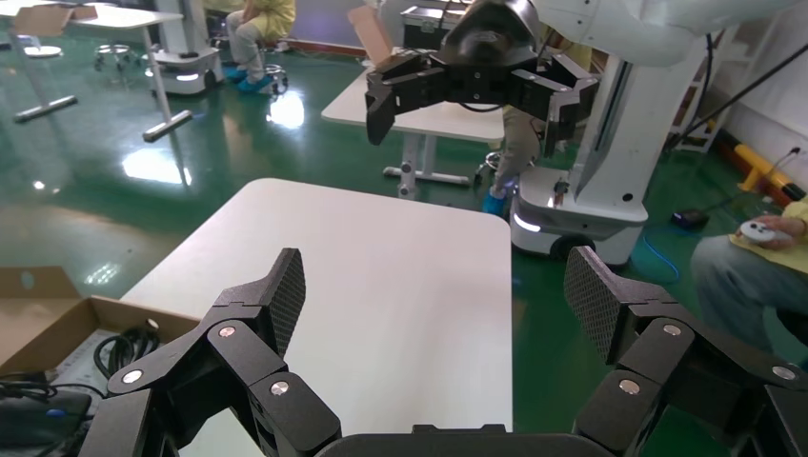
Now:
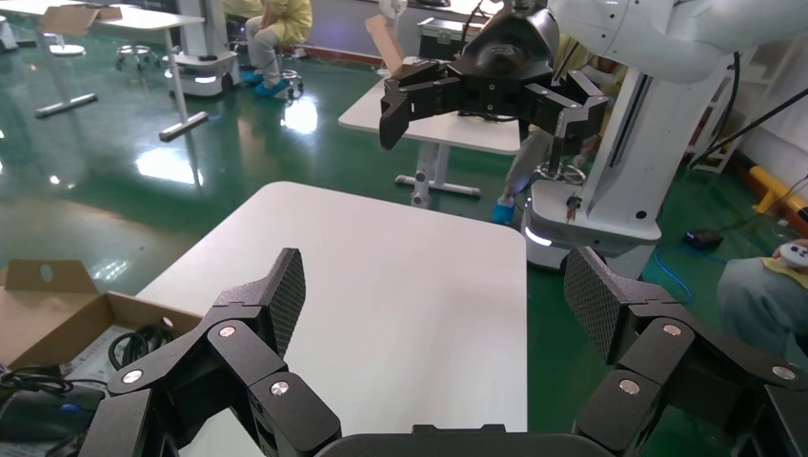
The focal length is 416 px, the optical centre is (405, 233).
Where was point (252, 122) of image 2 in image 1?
[238, 119]
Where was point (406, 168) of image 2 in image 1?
[392, 159]
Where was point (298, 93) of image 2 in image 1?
[283, 88]
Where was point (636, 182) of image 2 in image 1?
[622, 165]
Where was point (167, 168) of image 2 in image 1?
[152, 168]
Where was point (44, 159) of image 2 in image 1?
[26, 164]
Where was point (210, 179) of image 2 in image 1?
[197, 178]
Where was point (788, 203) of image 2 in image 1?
[772, 180]
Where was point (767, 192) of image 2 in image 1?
[751, 170]
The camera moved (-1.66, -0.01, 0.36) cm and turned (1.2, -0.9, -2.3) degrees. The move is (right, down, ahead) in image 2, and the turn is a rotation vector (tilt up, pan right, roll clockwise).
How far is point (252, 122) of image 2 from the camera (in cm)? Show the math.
In image 1: (238, 119)
Lens distortion: small
Without the rotation = (238, 119) rotated by (-1.2, 0.9, 2.3) degrees = (251, 123)
Disparity in x = 251 − 252 = -1 px, too small to triangulate
Depth ≈ 310.0 cm
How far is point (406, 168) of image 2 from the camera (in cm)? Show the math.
In image 1: (392, 159)
Lens distortion: small
Without the rotation = (392, 159) rotated by (-1.2, 0.9, 2.3) degrees = (401, 168)
Disparity in x = 401 − 406 = -5 px, too small to triangulate
Depth ≈ 267.9 cm
